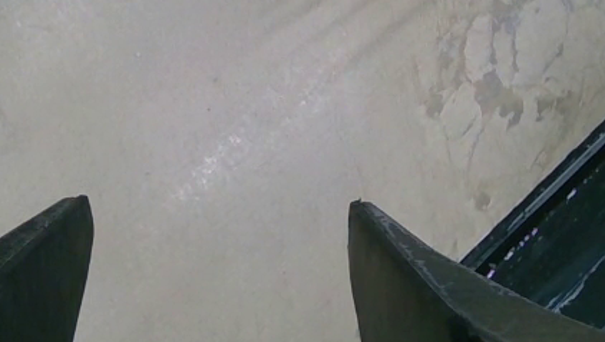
- The point at (x=405, y=125) closer than 0.9m to the lens?
- yes
- How much farther from the camera is the point at (x=2, y=100) than the point at (x=40, y=245)?
- 0.170m
- Tell me how far into the scene the point at (x=7, y=85) sits, measured from the camera.
- 0.278m
